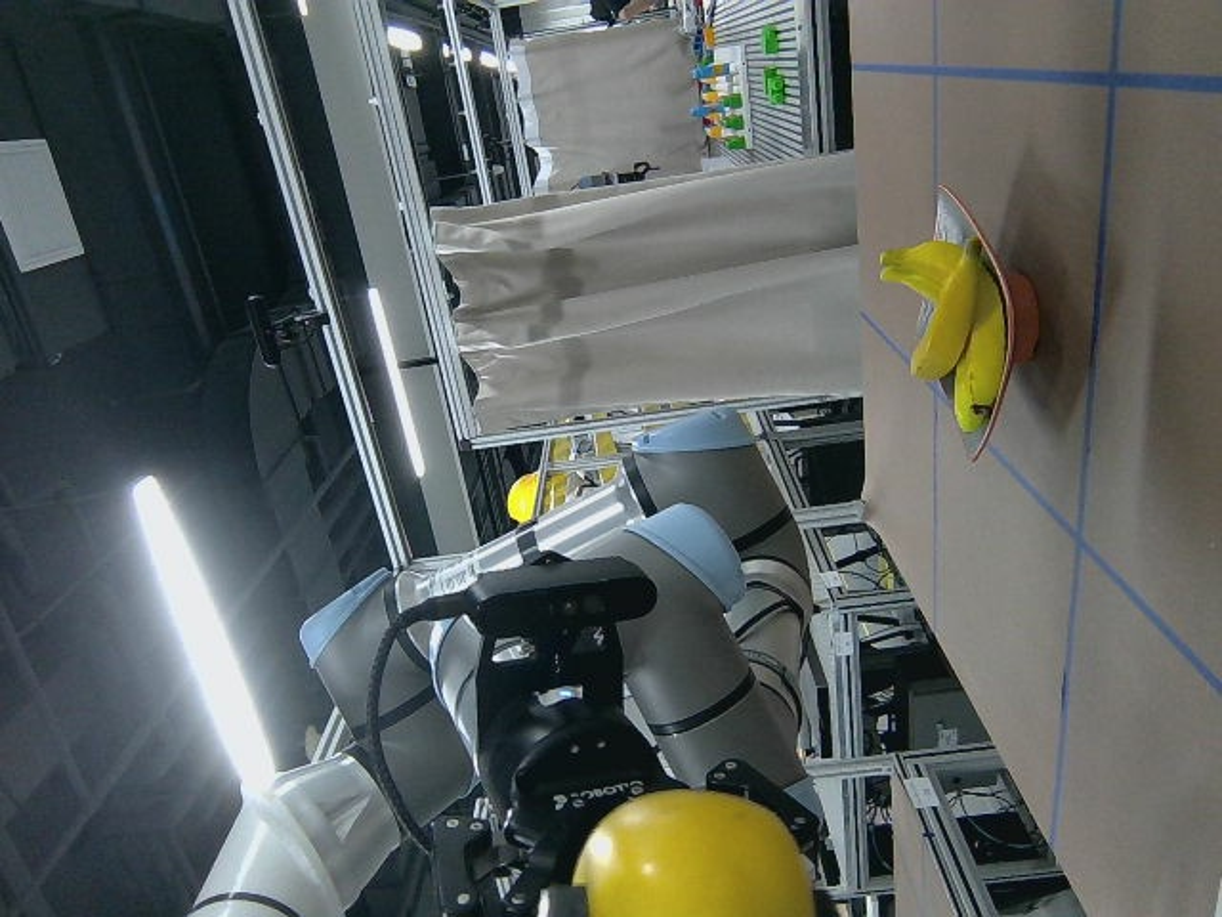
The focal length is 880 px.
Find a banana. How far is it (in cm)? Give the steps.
Location: (978, 373)
Opposite edges: (969, 432), (994, 281)
Apparent span = sqrt((994 - 969)**2 + (432 - 281)**2) = 153 px
Actual span ~ 14.8 cm
Distance from the camera = focal length * actual span / apparent span = 880 * 14.8 / 153 = 85.1 cm
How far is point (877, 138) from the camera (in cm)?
130.1
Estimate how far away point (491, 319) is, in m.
2.09
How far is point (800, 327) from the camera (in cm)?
198.9
